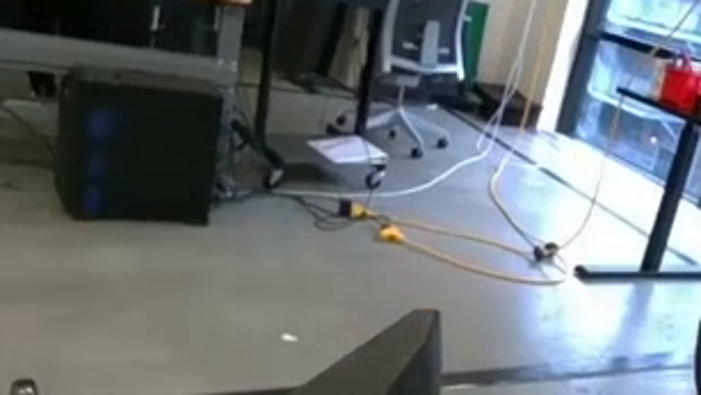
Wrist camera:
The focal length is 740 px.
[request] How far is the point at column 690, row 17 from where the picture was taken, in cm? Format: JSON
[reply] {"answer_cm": 401.0}
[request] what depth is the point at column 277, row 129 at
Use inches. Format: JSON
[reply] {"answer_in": 141.1}
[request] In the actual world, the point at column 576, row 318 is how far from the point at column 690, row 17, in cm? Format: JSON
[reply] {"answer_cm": 243.9}
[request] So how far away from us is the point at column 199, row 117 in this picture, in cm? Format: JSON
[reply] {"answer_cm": 258.4}
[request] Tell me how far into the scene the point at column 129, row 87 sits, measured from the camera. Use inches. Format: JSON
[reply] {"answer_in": 98.5}
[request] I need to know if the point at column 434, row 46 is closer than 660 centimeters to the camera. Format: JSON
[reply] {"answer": true}
